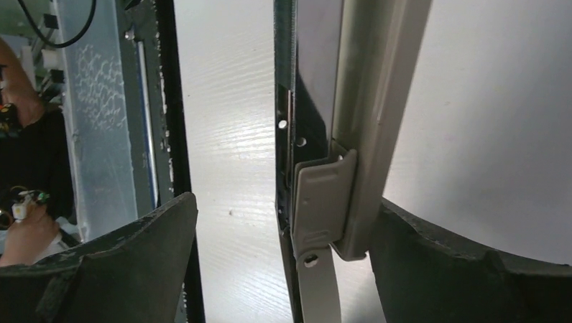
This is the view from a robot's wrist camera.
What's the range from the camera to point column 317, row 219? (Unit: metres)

0.107

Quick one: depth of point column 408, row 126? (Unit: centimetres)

16.0

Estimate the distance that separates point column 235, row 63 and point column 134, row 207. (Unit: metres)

0.301

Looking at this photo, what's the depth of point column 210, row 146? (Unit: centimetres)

29.8

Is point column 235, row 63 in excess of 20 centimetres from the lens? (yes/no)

yes

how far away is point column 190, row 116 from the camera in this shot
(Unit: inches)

12.5

